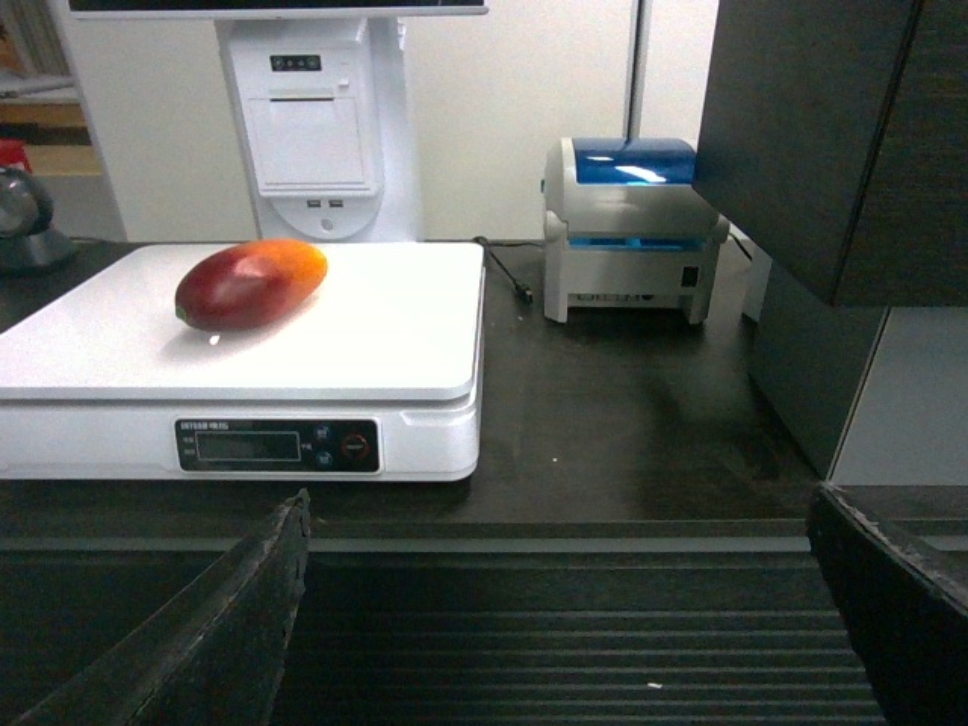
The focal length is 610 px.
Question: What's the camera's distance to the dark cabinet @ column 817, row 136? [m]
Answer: about 0.321 meters

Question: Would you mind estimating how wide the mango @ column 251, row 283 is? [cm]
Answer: about 6.1 centimeters

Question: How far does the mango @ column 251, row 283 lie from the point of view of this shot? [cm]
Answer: about 42.0 centimeters

